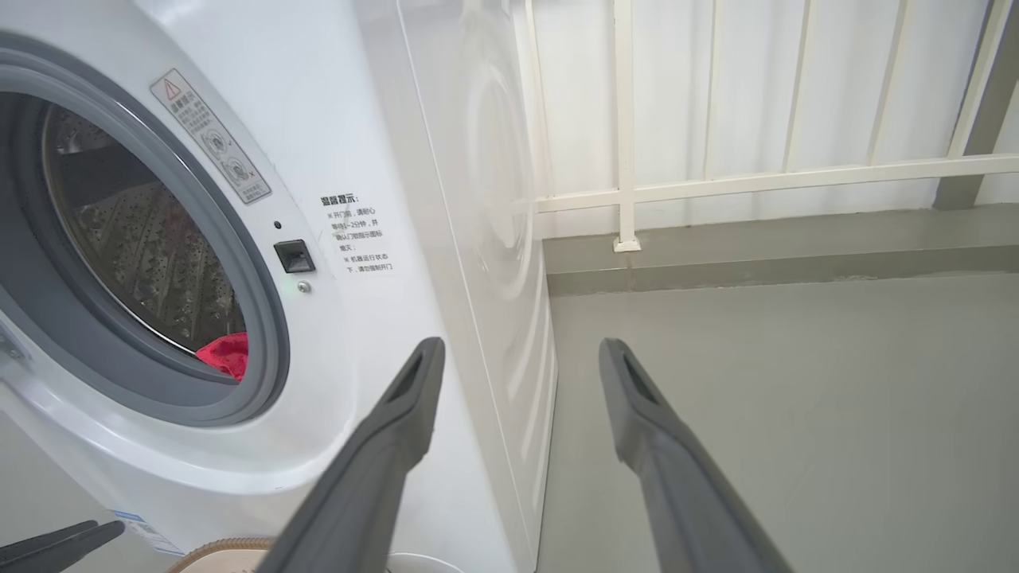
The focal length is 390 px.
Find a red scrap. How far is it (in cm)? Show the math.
Pixel: (227, 353)
Opposite edges: (217, 369), (237, 332)
Size in the image = √((237 − 217)² + (369 − 332)²) = 42 px
Physical size ≈ 3.9 cm
Depth = focal length × physical size / size in the image = 390 × 3.9 / 42 = 36.2 cm
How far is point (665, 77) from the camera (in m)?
1.014
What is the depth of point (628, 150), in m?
1.036
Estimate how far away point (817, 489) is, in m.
0.534
